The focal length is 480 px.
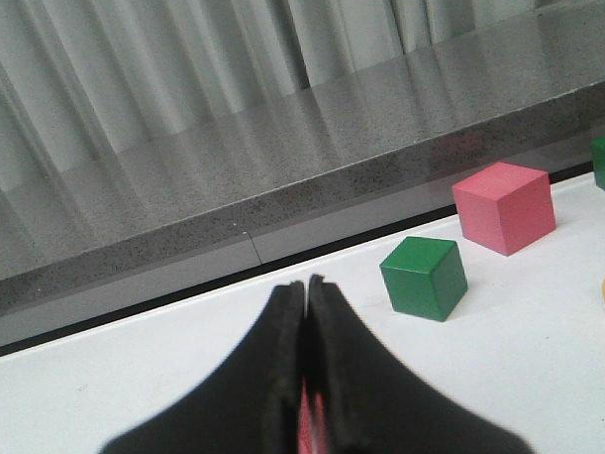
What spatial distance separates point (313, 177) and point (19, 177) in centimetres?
82.8

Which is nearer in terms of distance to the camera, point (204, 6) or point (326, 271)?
point (326, 271)

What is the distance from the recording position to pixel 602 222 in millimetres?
439

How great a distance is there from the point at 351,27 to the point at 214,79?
12.24 inches

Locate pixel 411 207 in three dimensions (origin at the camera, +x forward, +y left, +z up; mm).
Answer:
(544, -122, 22)

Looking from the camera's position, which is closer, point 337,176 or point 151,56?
point 337,176

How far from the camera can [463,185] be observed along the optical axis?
18.59 inches

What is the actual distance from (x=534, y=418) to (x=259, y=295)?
29.9 centimetres

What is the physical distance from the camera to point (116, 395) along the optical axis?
46.6cm

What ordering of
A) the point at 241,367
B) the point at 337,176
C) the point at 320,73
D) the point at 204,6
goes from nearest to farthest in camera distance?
the point at 241,367, the point at 337,176, the point at 204,6, the point at 320,73

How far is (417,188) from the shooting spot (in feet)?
1.749

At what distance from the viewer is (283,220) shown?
546 mm

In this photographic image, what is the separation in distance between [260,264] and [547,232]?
0.991 feet

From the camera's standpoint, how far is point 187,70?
1.019m

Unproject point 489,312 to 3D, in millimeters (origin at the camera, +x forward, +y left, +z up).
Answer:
(398, -151, -69)

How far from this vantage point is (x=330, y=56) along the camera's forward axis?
104.6 cm

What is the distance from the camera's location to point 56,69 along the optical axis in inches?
39.02

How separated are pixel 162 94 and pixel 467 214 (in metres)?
0.731

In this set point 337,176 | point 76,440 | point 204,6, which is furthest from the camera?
point 204,6

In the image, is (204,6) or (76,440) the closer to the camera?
(76,440)

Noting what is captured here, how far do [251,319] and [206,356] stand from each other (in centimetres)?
5.6

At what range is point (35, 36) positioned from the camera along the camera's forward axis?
96.5 centimetres

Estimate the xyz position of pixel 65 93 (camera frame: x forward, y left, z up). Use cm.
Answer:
(101.5, 49.6, 27.9)
